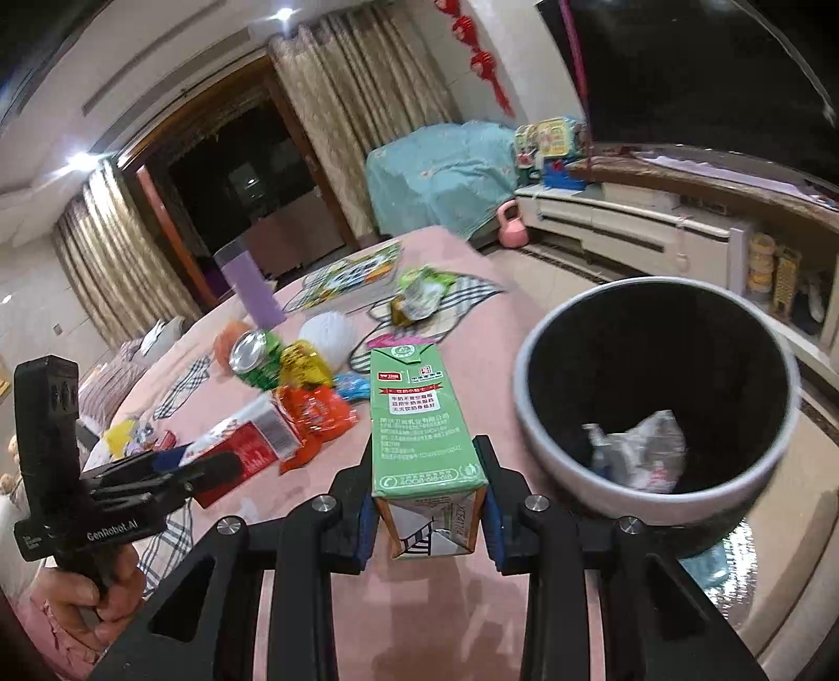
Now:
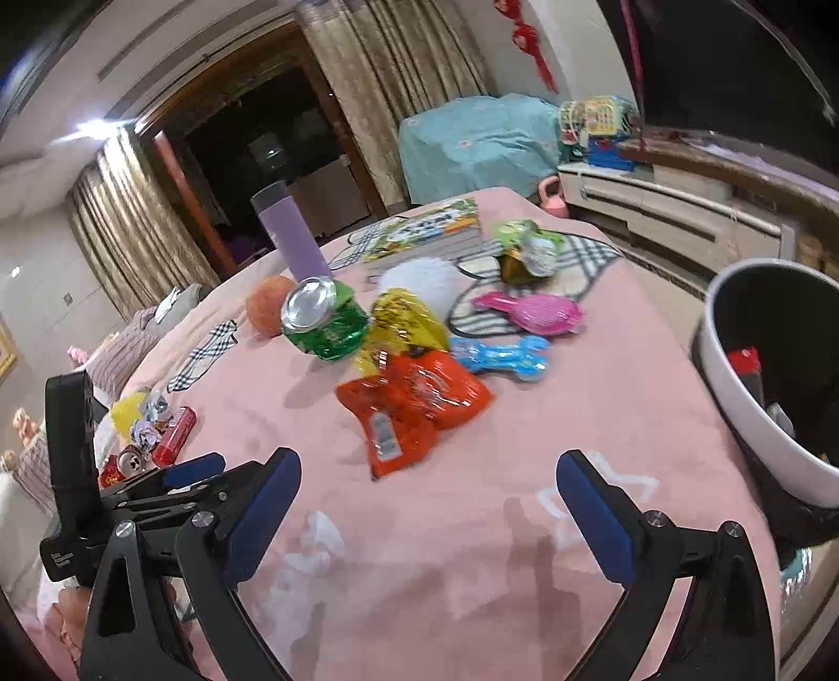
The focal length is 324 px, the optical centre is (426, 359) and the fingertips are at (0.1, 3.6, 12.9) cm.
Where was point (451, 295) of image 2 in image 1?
[348, 341]
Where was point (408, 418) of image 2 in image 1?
[300, 434]
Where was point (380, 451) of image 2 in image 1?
[283, 456]
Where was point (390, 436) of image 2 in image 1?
[290, 446]
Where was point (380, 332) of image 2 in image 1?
[287, 374]
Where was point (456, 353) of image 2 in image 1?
[340, 387]
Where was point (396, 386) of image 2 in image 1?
[292, 412]
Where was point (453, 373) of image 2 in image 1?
[332, 402]
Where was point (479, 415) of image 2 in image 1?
[347, 432]
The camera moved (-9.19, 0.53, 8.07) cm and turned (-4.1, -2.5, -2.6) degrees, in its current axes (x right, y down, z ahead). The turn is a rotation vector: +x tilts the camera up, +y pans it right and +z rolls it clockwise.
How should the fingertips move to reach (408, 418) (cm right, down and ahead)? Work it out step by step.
In image 1: (300, 434)
Lens distortion: too large to triangulate
Estimated depth ≈ 19.2 cm
Right of the camera = (x - centre x) · depth / focal length = (408 - 426) · 19.2 / 324 = -1.1 cm
Down from the camera = (y - centre y) · depth / focal length = (418 - 359) · 19.2 / 324 = 3.5 cm
Offset = (right, down, depth) - fingertips = (-1.1, 3.5, 19.2) - (0.1, 3.6, 12.9) = (-1.2, -0.1, 6.3) cm
Between the fingers? no
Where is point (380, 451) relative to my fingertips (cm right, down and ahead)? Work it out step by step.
In image 1: (283, 456)
Lens distortion: too large to triangulate
Estimated depth ≈ 19.1 cm
Right of the camera ≈ -2.8 cm
Down from the camera ≈ 5.6 cm
Offset = (right, down, depth) - fingertips = (-2.8, 5.6, 19.1) - (0.1, 3.6, 12.9) = (-2.9, 2.0, 6.2) cm
Between the fingers? no
